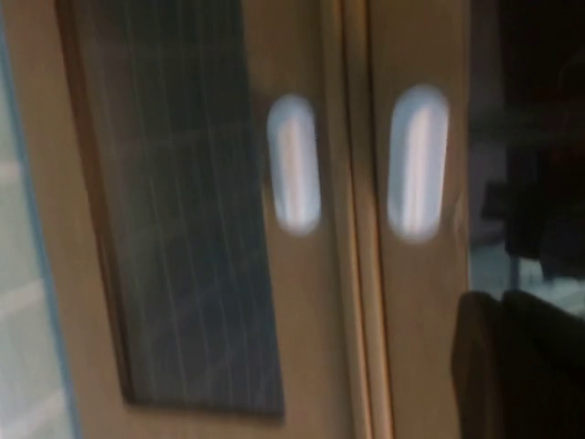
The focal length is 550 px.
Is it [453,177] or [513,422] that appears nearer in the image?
[513,422]

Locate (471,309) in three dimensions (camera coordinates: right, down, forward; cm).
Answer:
(3.6, 1.6, 10.7)

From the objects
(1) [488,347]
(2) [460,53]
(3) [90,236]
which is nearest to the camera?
(1) [488,347]

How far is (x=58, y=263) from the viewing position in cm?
23.1

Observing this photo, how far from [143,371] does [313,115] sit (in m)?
0.135

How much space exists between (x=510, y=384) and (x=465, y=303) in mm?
43

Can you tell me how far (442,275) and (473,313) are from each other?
0.220ft

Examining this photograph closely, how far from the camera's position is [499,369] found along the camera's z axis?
0.075m

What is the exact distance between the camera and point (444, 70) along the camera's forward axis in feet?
0.514

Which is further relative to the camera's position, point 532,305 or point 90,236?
point 90,236

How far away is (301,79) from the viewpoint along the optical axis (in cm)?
17.1

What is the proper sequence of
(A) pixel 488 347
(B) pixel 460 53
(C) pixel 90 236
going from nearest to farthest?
(A) pixel 488 347
(B) pixel 460 53
(C) pixel 90 236

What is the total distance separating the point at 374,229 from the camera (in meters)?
0.174

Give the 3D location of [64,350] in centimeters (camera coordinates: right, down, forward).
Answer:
(-10.1, 5.7, 25.6)

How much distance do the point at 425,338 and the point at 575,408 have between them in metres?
0.116

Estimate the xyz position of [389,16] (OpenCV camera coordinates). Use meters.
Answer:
(0.030, -0.060, 0.158)

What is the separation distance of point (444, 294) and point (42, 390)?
0.597 feet

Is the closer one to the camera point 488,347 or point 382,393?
point 488,347

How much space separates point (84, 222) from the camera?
0.224m

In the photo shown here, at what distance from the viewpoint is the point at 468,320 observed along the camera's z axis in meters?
0.108

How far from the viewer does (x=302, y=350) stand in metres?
0.194

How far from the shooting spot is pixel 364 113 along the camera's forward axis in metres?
0.166
